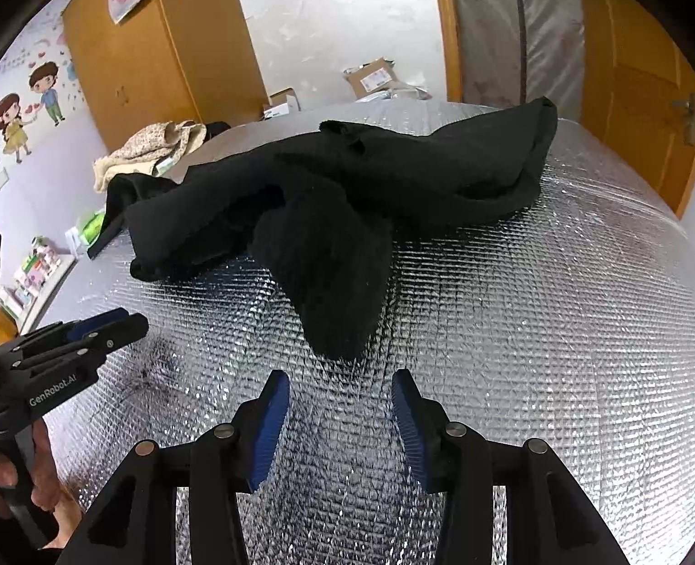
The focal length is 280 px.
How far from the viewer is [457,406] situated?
0.112 metres

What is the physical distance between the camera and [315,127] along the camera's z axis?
1.355 ft

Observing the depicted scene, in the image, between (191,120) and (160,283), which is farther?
(191,120)

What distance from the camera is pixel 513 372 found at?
0.116m

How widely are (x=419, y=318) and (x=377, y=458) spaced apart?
0.076 m

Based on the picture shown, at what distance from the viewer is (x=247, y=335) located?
0.160 meters

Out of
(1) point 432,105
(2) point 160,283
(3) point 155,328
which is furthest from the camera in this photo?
(1) point 432,105

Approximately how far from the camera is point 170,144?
714 millimetres

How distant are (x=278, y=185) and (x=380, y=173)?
0.059m

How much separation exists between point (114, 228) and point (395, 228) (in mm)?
419

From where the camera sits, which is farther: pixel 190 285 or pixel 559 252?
pixel 190 285

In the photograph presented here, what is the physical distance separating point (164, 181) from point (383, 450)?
37.6cm

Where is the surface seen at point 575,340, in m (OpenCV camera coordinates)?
(0.129, 0.029, 0.117)

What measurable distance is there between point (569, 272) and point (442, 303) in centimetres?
10.0

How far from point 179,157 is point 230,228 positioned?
31.91 inches

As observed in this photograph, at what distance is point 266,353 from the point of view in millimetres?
150

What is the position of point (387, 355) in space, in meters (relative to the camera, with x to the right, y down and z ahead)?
(0.020, 0.036, 0.137)

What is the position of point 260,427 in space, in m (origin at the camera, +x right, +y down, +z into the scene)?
(-0.028, 0.045, 0.078)

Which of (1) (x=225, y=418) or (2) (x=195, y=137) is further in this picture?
(2) (x=195, y=137)

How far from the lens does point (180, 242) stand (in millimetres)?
168

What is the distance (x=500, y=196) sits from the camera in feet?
0.589

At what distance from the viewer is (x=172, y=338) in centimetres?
16.8

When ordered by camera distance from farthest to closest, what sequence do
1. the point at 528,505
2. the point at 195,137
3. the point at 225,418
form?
the point at 195,137
the point at 225,418
the point at 528,505
